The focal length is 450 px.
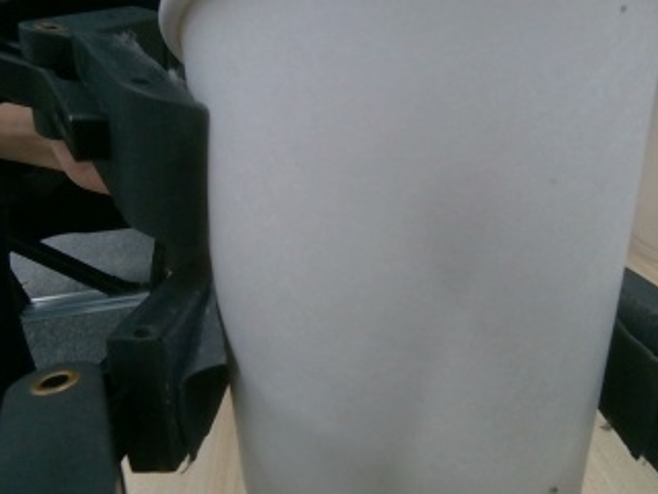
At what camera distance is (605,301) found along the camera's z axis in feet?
0.203

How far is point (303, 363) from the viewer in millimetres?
62

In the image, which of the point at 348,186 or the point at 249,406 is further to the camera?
the point at 249,406

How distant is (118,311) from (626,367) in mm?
1259

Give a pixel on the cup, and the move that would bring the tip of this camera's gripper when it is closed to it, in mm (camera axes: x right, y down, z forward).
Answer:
(434,248), offset (-3, -6, -59)

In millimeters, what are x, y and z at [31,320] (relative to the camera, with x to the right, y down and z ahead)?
(-751, 185, 1172)

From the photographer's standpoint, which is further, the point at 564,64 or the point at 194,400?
the point at 194,400

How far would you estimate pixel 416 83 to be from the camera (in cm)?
4.6

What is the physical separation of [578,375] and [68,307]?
1.331 m

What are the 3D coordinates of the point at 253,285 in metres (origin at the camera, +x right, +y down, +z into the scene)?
(-0.010, 0.005, 0.063)

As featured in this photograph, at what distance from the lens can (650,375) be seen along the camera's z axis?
6.6 cm

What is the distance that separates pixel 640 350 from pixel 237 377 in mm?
65

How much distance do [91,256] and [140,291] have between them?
257 millimetres

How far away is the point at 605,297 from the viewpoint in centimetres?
6.1

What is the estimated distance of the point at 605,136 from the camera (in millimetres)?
51

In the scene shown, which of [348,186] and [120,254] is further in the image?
[120,254]

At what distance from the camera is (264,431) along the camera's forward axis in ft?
0.234

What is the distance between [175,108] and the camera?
0.074 metres
